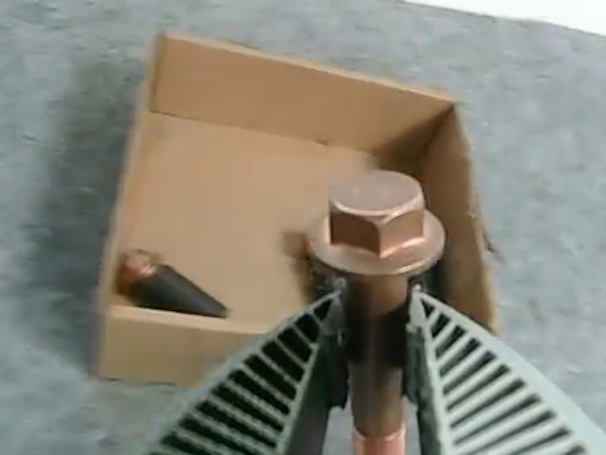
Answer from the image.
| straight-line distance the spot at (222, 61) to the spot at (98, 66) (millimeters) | 83 |
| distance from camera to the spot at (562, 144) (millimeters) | 459 |
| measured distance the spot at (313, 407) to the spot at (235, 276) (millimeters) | 218 |
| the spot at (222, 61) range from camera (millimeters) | 347 |
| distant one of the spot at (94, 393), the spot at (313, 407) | spot at (94, 393) |
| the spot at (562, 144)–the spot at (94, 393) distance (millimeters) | 325 |
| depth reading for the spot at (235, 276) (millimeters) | 329 |
